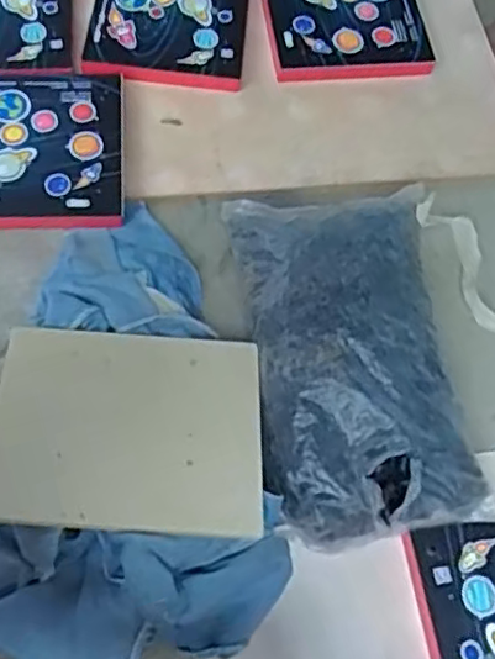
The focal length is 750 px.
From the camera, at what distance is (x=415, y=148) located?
0.75 m

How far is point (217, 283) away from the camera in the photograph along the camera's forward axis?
0.70m

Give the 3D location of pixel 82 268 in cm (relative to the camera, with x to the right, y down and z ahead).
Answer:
(-14.9, -5.5, 66.5)

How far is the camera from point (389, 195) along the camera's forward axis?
27.16 inches

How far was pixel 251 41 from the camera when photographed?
0.75 metres

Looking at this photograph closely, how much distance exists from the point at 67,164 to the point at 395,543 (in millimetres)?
427

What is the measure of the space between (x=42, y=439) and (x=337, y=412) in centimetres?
22.5

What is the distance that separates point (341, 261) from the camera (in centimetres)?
63.5

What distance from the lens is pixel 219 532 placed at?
0.56 metres

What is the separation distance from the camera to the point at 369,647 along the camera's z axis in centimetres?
59.9

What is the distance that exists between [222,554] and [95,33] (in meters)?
0.51

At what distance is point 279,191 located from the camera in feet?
2.37

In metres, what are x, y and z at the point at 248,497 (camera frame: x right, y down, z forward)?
(-0.001, 0.118, 0.564)

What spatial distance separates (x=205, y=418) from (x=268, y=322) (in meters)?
0.10

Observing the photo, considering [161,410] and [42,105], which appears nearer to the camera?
[161,410]

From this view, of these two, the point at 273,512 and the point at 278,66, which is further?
the point at 278,66

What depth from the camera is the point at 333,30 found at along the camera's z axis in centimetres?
77.0

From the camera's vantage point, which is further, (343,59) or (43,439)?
(343,59)

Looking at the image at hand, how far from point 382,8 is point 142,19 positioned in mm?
261

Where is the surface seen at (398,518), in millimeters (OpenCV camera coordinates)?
(112, 140, 612)

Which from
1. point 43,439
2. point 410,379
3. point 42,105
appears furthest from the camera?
point 42,105

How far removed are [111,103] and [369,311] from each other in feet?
1.08

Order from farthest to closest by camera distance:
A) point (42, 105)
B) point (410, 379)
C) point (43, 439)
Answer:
1. point (42, 105)
2. point (410, 379)
3. point (43, 439)
